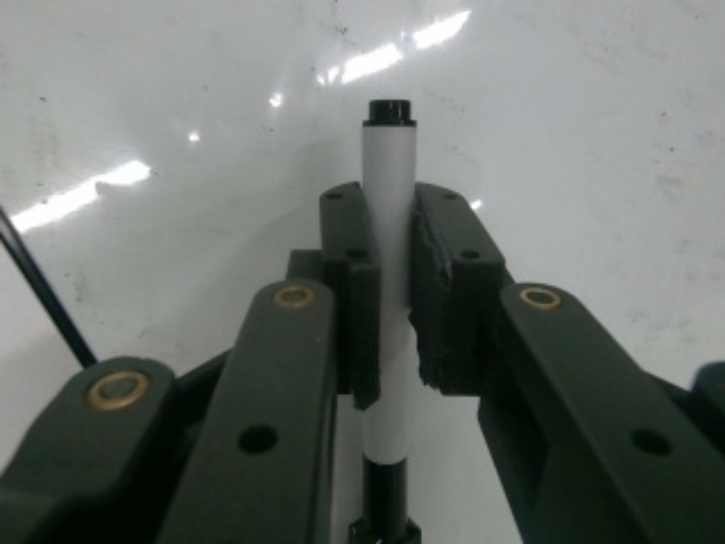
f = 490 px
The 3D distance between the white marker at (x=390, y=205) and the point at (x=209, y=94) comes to 4 centimeters.
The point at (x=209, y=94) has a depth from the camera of 10 centimeters.
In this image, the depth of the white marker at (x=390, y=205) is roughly 10 centimeters.
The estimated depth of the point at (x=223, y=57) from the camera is 10 centimeters.
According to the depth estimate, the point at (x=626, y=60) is 13 centimeters from the camera.
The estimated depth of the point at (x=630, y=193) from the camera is 14 centimeters.
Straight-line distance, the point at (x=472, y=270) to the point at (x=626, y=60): 10 centimeters.
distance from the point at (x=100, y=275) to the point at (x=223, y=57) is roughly 5 centimeters
